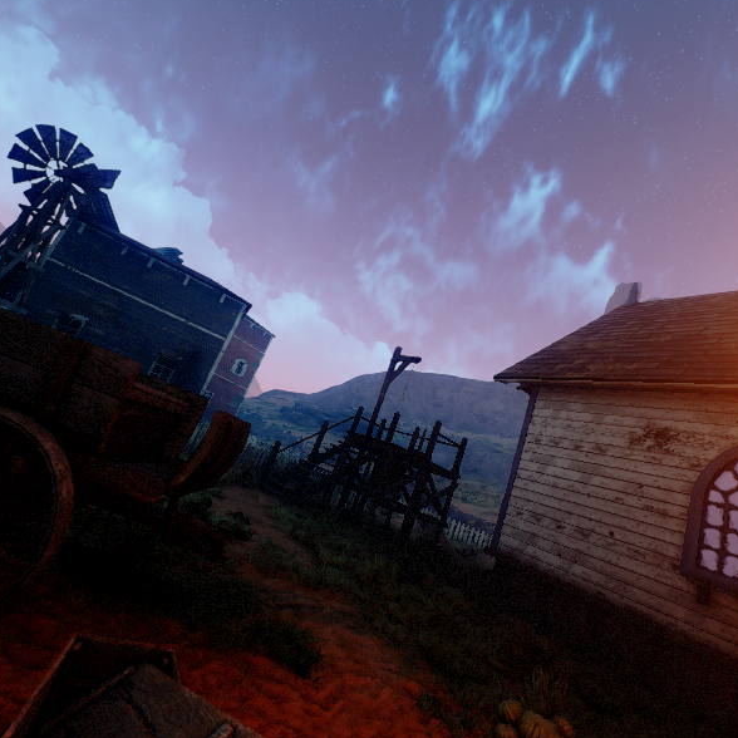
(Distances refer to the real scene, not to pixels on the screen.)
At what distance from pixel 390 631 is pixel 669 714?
391cm

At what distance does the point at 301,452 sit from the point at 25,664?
41415mm

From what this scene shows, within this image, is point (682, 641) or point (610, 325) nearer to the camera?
point (682, 641)

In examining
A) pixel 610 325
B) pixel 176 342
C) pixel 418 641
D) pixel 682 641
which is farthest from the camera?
pixel 176 342

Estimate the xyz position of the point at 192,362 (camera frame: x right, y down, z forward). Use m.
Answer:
(-8.13, -0.31, 18.57)

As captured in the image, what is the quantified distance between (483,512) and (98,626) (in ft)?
92.8

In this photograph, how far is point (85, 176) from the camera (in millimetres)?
13146

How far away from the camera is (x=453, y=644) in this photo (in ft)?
15.2

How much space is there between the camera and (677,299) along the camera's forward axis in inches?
512

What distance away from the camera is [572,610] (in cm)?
742

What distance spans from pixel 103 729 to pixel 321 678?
1787 mm

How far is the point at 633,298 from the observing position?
1425cm

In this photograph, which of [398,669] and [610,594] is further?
[610,594]

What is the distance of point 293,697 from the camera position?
105 inches

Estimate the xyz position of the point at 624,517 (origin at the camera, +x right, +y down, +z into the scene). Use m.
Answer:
(4.65, 2.72, 7.32)

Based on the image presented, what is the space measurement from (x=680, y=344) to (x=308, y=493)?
9.71 metres

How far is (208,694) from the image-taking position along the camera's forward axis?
94.7 inches

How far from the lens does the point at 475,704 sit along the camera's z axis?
3.39 meters

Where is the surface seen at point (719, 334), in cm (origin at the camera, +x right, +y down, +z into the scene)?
(769, -75, 873)

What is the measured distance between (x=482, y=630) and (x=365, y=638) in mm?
2199

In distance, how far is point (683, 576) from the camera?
6.37 meters

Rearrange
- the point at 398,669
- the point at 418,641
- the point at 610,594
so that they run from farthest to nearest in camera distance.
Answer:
the point at 610,594, the point at 418,641, the point at 398,669
